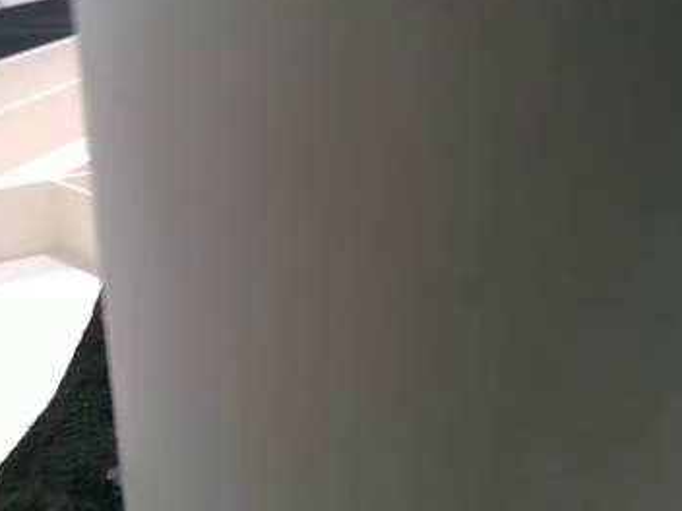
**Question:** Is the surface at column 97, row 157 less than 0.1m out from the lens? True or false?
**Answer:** true

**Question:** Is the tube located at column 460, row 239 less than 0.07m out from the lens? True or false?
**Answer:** true

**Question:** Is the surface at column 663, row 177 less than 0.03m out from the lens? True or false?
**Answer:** false

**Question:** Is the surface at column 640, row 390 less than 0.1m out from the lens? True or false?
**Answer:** true

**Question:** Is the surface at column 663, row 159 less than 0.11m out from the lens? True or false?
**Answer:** true

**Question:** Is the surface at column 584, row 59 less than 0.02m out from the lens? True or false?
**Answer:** false

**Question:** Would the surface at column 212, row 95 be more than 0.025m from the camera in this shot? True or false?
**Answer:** true

